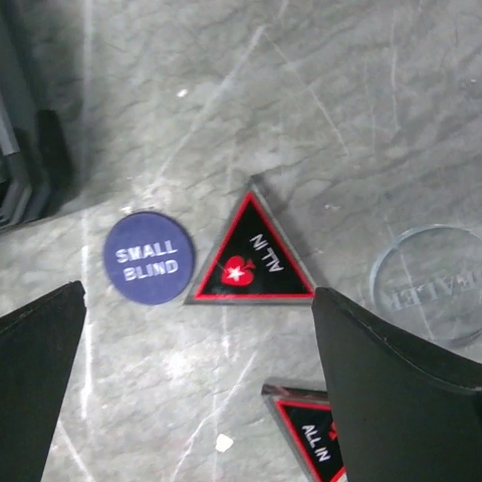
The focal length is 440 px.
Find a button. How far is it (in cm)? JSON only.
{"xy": [149, 257], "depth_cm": 22.1}
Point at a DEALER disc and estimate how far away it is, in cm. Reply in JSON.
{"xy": [440, 284], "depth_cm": 19.9}
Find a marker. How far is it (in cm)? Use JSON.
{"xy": [250, 263], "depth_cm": 20.7}
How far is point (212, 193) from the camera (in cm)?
21.2
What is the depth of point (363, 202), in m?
0.200
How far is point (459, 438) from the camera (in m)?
0.060
